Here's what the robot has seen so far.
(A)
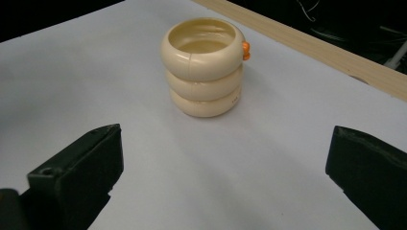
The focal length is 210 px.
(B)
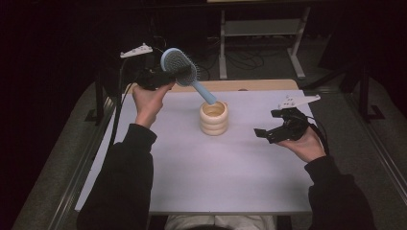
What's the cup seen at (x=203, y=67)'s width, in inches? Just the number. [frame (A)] 3.9
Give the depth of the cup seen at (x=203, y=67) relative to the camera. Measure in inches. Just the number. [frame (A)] 8.6
